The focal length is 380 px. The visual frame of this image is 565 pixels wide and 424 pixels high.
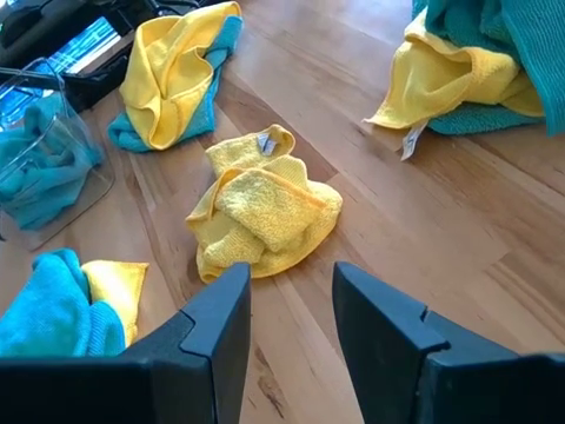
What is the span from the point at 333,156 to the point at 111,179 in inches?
11.64

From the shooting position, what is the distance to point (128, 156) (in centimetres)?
49.1

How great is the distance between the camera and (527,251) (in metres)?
0.241

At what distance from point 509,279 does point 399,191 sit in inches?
3.83

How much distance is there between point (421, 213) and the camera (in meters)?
0.283

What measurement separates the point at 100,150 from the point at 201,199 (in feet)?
0.812

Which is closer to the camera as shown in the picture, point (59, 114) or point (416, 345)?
point (416, 345)

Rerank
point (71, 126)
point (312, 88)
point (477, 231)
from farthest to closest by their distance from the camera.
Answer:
point (71, 126)
point (312, 88)
point (477, 231)

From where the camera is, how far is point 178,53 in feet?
1.636

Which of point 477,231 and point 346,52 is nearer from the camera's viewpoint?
point 477,231

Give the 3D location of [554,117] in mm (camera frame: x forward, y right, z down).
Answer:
(254, 175, -61)

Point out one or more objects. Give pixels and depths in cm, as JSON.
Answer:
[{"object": "crumpled yellow towel", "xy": [264, 214], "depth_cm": 28.8}]

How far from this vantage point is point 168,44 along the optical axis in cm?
51.4

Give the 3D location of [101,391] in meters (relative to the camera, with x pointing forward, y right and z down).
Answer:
(0.033, -0.016, 0.016)

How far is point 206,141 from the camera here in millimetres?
440

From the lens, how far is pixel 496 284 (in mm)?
238

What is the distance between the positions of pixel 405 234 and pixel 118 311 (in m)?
0.240

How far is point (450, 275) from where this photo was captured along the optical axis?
25.2 cm
